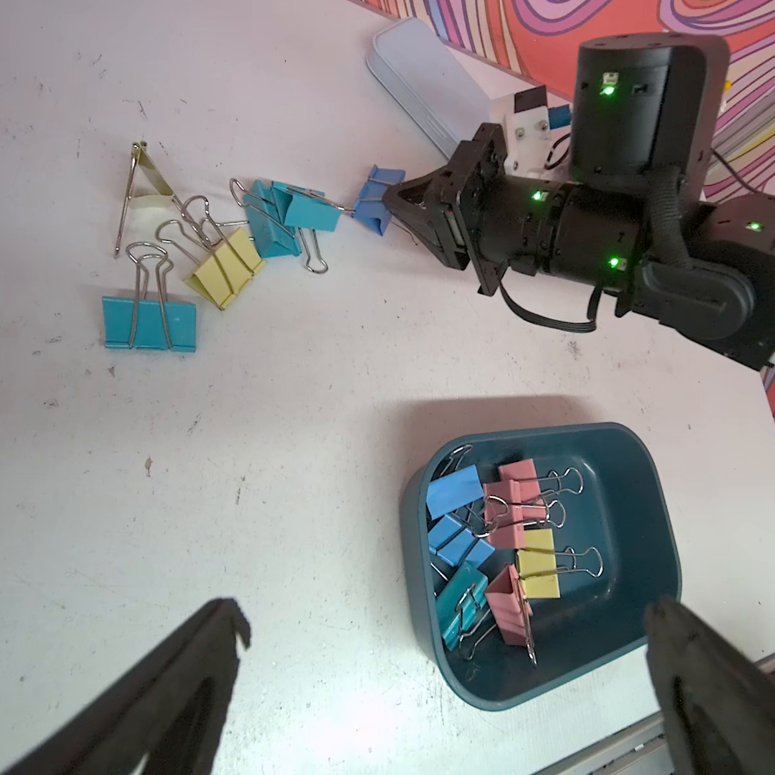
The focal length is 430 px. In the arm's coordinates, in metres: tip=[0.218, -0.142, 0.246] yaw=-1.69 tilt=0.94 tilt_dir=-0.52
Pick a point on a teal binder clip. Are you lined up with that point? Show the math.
Teal binder clip: pixel (147, 324)
Going straight down, the gripper lands at: (274, 583)
Gap right in the image ≈ -0.101 m
Gap up in the image ≈ 0.148 m
Image right, in the arm's axes = (cos(yaw), sin(yaw)) = (cos(-1.69), sin(-1.69)) = (-0.119, -0.993)
Image up, in the arm's axes = (-sin(yaw), cos(yaw)) = (0.993, -0.119)
Move = gap right · image right + gap up · image up = -0.101 · (-0.119, -0.993) + 0.148 · (0.993, -0.119) = (0.159, 0.083) m
New position = tip + move = (0.218, -0.142) + (0.159, 0.083) = (0.377, -0.059) m
Distance to move = √(0.159² + 0.083²) = 0.179 m
Lined up (within 0.02 m)? 0.179 ≥ 0.02, so no
